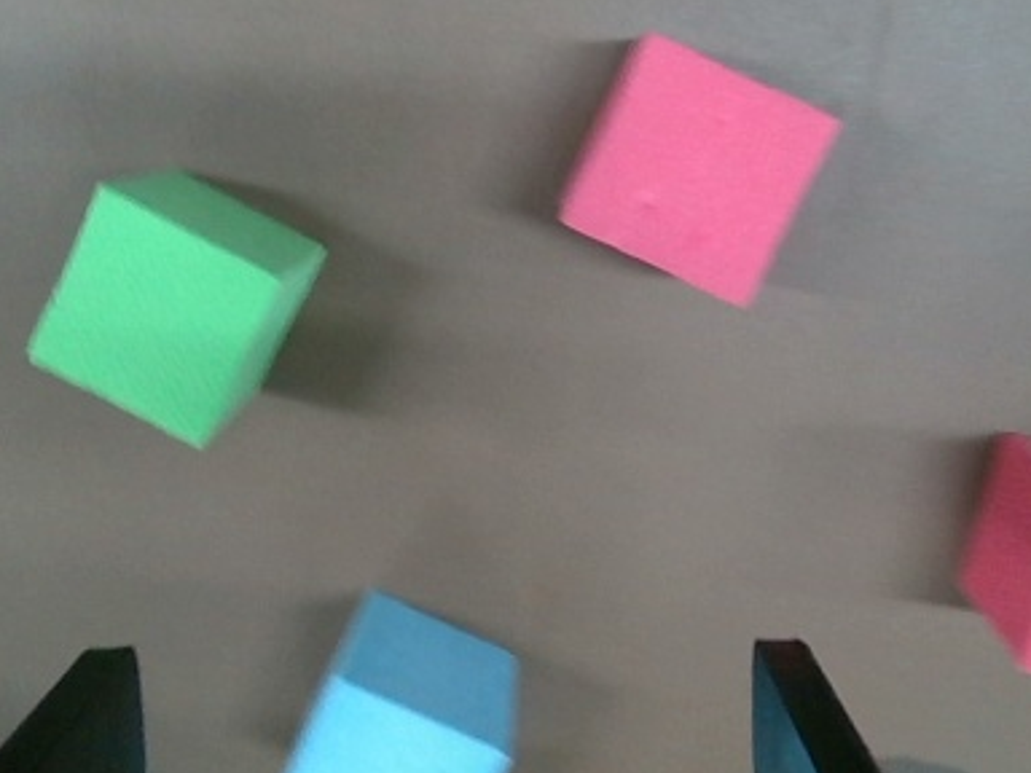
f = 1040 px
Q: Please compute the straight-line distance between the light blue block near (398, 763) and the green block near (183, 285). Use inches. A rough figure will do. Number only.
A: 7
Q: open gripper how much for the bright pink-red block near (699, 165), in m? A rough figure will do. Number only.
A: 0.06
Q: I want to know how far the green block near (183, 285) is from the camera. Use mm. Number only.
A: 307
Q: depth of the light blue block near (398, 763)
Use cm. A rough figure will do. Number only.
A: 34
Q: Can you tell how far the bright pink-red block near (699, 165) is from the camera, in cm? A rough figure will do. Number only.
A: 29
